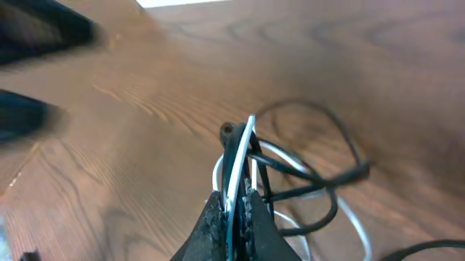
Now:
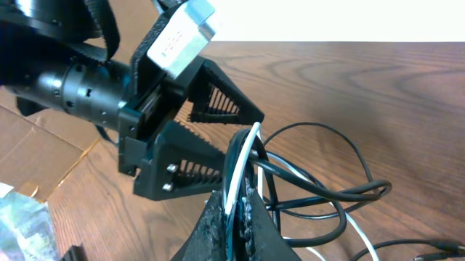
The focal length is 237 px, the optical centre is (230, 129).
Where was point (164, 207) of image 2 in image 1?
[121, 200]
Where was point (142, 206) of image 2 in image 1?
[98, 201]
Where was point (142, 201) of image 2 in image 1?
[97, 196]
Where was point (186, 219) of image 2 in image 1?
[144, 211]
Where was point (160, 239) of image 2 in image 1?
[117, 237]
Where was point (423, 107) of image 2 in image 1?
[398, 60]
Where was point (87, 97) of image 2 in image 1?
out of view
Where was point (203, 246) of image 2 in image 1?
on the gripper
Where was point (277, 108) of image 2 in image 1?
[238, 76]
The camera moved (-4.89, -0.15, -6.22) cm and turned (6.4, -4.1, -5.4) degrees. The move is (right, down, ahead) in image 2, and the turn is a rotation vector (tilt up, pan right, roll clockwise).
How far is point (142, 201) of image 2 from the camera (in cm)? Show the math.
In image 1: (97, 196)
Lens distortion: small
With the camera's turn undone = (97, 196) rotated by (-6.4, 4.1, 5.4) degrees = (107, 210)
Shift in x = 107 - 142 = -35 px
Pixels from centre = 107 - 230 = -123 px
Depth = (focal length * move right - pixels from centre * move ahead) / shift = (237 * (-4.89) - (-123) * (-6.22)) / (-35) = (-1158.93 - 765.06) / (-35) = -1923.99 / (-35) = 55.0 cm
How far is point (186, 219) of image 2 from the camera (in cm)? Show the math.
In image 1: (144, 211)
Lens distortion: small
With the camera's turn undone = (144, 211) rotated by (-6.4, 4.1, 5.4) degrees = (151, 231)
Shift in x = 151 - 186 = -35 px
Pixels from centre = 151 - 230 = -79 px
Depth = (focal length * move right - pixels from centre * move ahead) / shift = (237 * (-4.89) - (-79) * (-6.22)) / (-35) = (-1158.93 - 491.38) / (-35) = -1650.31 / (-35) = 47.2 cm
